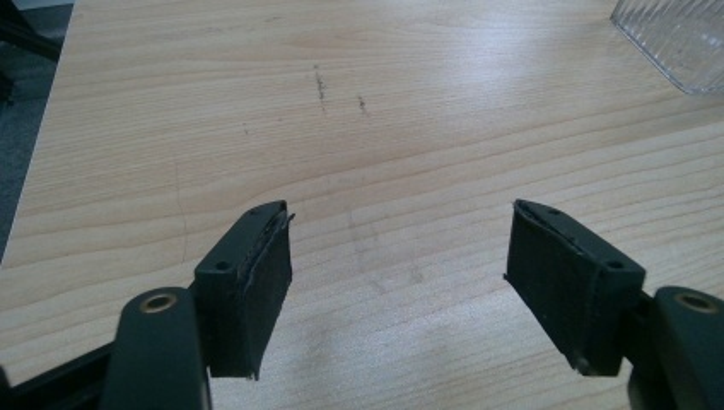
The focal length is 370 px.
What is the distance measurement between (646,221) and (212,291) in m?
0.184

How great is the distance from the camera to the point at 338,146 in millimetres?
190

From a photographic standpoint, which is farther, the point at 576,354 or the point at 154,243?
the point at 154,243

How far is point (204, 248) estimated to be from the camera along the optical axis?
0.160m

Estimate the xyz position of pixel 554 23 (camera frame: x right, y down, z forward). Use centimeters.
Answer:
(12.7, -12.1, 24.4)

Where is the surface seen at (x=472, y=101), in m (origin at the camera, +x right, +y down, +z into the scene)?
(0.061, -0.058, 0.206)

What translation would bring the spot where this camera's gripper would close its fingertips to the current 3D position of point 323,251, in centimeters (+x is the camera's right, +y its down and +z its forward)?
(-2.6, 1.3, 4.6)

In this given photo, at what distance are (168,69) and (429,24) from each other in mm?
167

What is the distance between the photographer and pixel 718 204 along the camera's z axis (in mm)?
170

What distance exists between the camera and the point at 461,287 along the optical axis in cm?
15.0

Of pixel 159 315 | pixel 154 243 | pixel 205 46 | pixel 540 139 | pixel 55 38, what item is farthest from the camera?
pixel 55 38

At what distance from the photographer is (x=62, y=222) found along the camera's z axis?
0.167 metres

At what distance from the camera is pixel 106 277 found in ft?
0.503

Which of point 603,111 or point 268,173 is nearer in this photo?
point 268,173

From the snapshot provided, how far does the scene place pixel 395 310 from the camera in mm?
146

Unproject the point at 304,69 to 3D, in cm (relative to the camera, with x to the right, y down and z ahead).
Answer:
(-3.4, -8.1, 22.0)

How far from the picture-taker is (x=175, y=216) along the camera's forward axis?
6.64 inches

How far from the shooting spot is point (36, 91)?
1.175 meters

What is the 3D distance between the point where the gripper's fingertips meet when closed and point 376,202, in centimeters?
5.9

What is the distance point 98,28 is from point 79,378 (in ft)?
0.872

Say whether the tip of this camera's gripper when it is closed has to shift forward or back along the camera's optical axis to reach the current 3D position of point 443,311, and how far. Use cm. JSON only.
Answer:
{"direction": "forward", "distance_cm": 3.2}

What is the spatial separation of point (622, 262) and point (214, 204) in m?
0.156

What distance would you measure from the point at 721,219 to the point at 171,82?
0.947 feet

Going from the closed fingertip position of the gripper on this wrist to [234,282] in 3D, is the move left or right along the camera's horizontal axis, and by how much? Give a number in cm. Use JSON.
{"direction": "left", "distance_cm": 3.3}

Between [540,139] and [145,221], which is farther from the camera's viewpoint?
[540,139]

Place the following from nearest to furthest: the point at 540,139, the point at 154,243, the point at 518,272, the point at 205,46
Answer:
the point at 518,272 → the point at 154,243 → the point at 540,139 → the point at 205,46

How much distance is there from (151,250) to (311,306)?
7.6 centimetres
